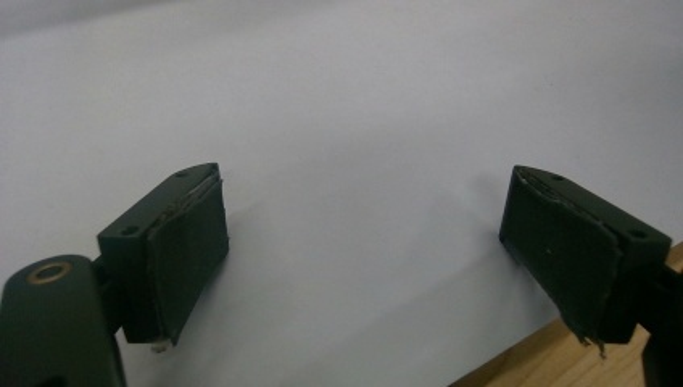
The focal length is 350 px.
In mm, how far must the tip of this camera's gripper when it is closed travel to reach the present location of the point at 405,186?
16

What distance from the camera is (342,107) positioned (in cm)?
13.2

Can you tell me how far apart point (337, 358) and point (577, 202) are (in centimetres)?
6.2

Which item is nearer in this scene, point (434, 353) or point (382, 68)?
point (434, 353)

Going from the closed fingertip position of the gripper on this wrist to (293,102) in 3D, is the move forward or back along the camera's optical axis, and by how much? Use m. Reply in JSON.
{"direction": "forward", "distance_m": 0.026}

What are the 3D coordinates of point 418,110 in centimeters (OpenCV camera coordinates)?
(2.9, -3.1, 13.2)

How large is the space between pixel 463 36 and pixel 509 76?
0.032m

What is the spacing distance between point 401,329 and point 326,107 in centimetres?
8.3

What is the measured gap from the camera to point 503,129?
12.7 cm

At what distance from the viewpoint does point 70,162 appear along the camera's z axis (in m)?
0.116

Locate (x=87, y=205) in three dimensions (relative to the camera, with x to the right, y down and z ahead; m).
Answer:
(-0.078, 0.004, 0.106)

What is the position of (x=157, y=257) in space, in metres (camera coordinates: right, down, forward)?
(-0.031, 0.011, 0.059)

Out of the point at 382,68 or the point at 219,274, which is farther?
the point at 382,68

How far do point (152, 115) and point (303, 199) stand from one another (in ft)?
0.224

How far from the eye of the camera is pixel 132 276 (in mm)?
57

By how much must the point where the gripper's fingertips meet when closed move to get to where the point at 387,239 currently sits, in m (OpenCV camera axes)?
(0.009, 0.018, -0.006)

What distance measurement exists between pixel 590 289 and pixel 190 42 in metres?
0.167

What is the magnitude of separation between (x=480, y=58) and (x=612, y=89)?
0.054 metres

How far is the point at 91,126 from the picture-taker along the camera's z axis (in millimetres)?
125

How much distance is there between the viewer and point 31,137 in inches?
4.77

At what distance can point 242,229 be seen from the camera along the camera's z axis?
10.3 centimetres

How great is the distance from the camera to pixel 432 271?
0.096 metres

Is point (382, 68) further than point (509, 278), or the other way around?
point (382, 68)

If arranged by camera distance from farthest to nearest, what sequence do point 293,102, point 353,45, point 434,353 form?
point 353,45 > point 293,102 > point 434,353

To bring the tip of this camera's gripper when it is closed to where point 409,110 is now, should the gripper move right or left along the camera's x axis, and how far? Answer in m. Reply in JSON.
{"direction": "right", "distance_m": 0.021}

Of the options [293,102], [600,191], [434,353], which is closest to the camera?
[434,353]

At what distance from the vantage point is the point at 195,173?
0.083 m
